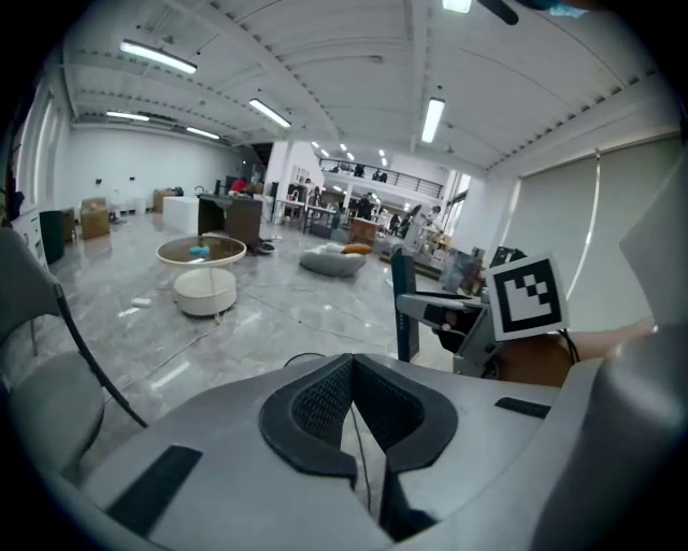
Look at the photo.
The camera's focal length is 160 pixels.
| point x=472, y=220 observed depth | 346.8 centimeters |
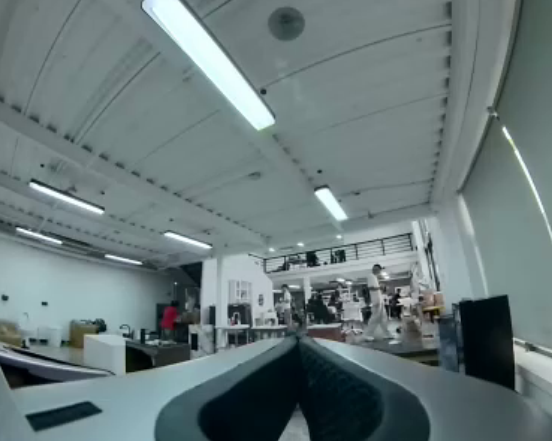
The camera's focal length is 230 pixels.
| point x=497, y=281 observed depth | 185.9 centimeters |
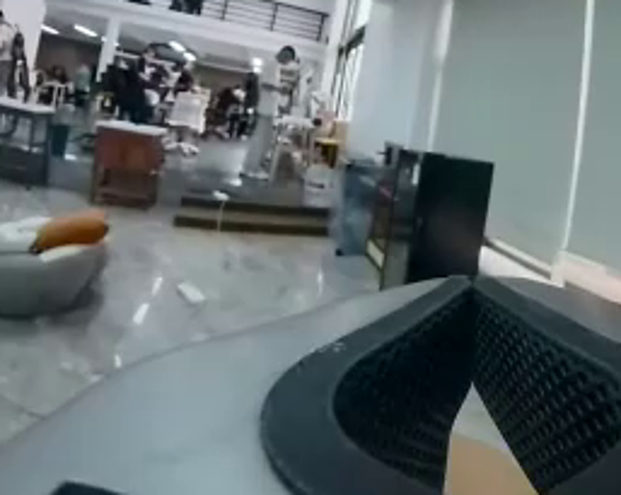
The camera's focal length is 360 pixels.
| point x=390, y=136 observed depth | 359.7 centimeters |
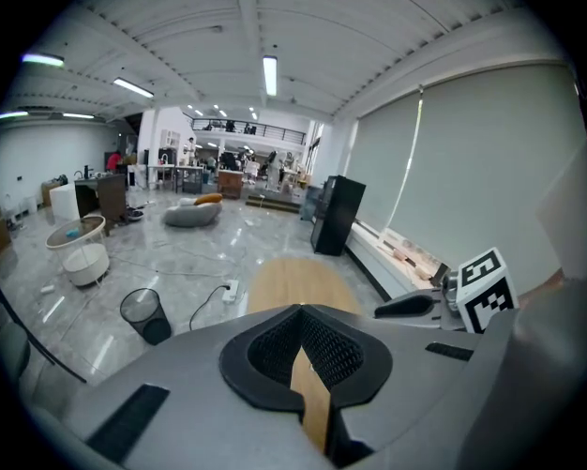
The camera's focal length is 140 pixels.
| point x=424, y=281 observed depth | 96.4 centimeters |
